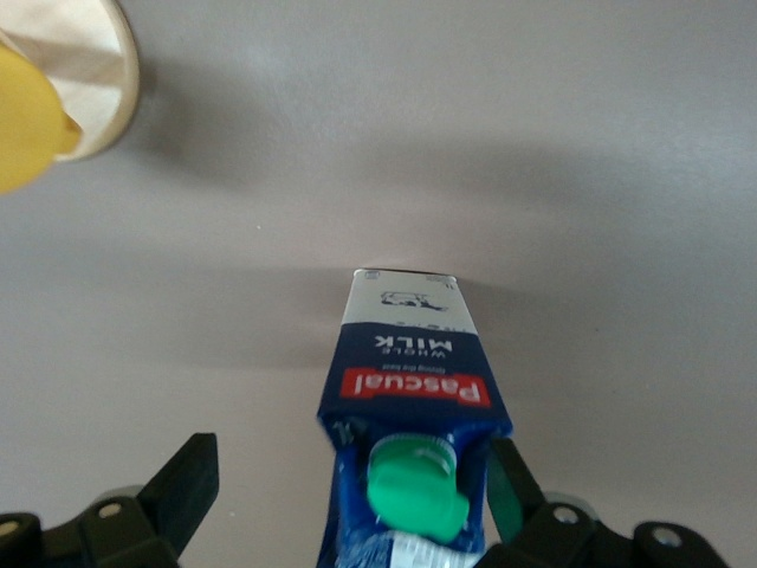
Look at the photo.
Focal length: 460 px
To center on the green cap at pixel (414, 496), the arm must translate right.
